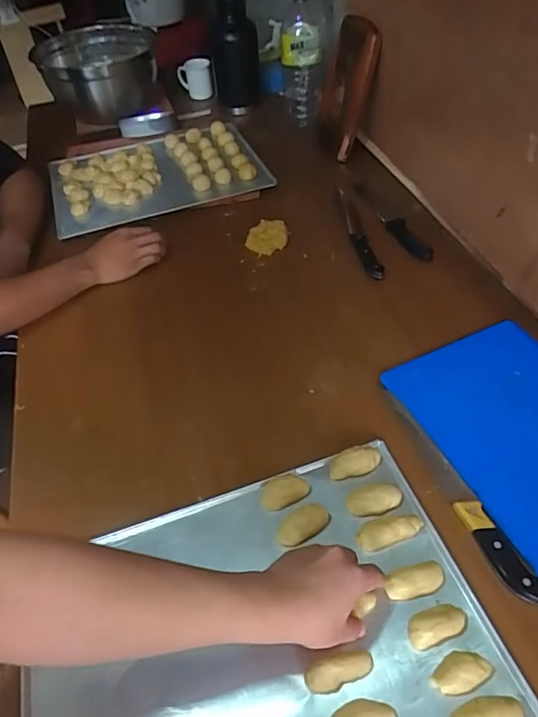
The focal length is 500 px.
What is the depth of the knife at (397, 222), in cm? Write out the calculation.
Opposite edges: (354, 182), (430, 261)
True span parallel to the image plane ≈ 20.5 cm
Apparent span = √((430 - 354)² + (261 - 182)²) = 110 px
Depth = focal length × true span / apparent span = 500 × 20.5 / 110 = 93.2 cm
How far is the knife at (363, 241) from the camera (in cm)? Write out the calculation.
Opposite edges: (338, 190), (380, 280)
True span parallel to the image plane ≈ 18.3 cm
Apparent span = √((380 - 338)² + (280 - 190)²) = 99 px
Depth = focal length × true span / apparent span = 500 × 18.3 / 99 = 92.4 cm
